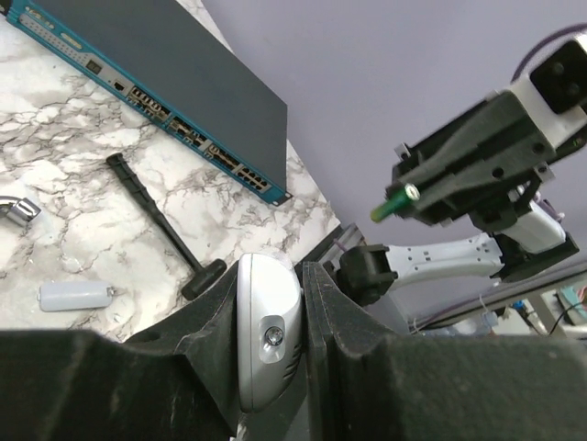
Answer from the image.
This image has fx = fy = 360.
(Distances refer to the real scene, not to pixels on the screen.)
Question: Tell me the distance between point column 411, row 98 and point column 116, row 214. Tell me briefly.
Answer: Approximately 61.8 cm.

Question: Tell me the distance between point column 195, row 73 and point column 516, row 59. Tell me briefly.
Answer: Approximately 58.3 cm.

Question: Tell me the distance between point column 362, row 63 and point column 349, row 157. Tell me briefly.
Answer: Approximately 20.5 cm.

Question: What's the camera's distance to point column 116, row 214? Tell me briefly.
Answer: It's roughly 42.2 cm from the lens.

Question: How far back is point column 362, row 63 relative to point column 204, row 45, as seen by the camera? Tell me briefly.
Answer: By about 10.4 cm.

